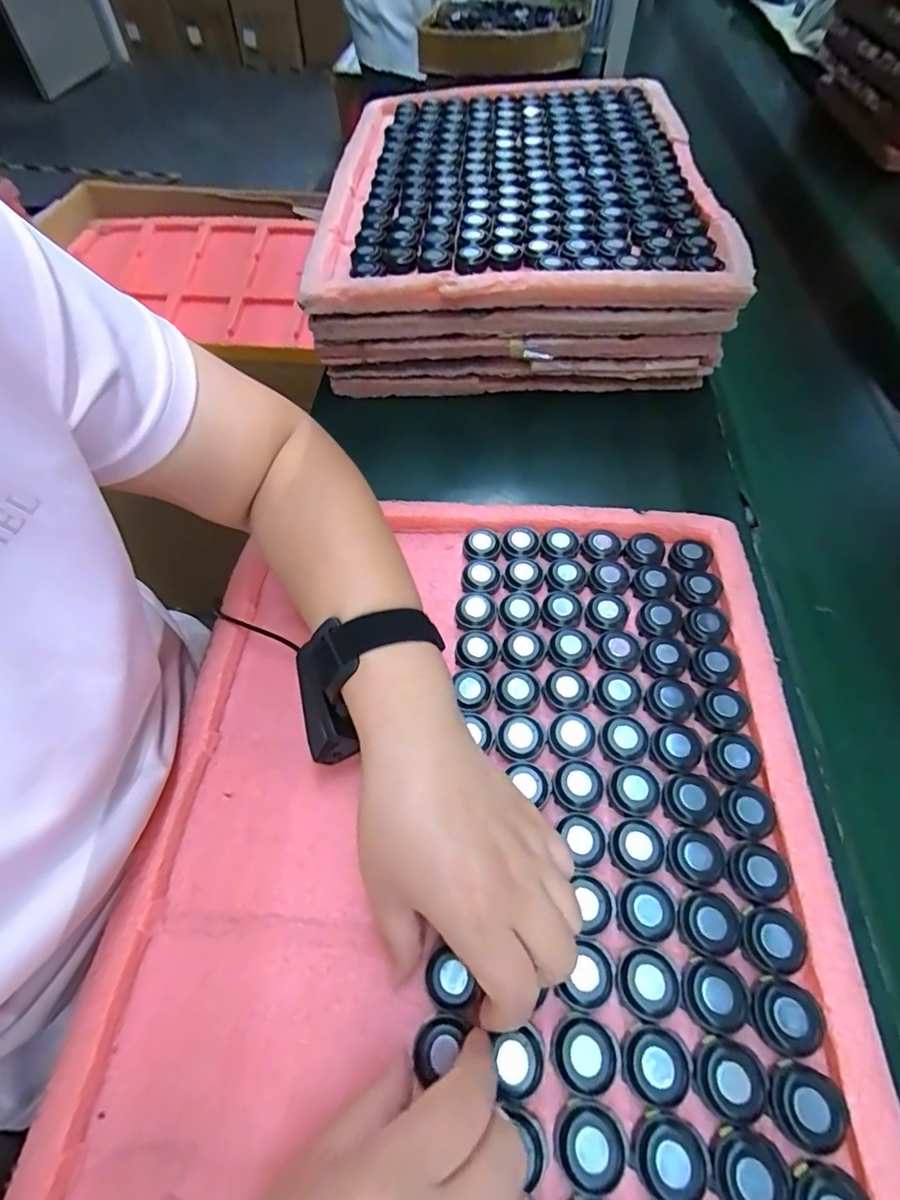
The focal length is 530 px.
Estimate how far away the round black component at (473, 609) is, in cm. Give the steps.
Edge pixels: (455, 611), (495, 611)
Real size ≈ 2.9 cm
Size in the image = 495 - 455 = 40 px
Depth = focal length * real size / size in the image = 530 * 2.9 / 40 = 38.4 cm
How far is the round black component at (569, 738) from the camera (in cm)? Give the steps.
Edge pixels: (548, 735), (595, 735)
Real size ≈ 2.9 cm
Size in the image = 595 - 548 = 47 px
Depth = focal length * real size / size in the image = 530 * 2.9 / 47 = 32.7 cm
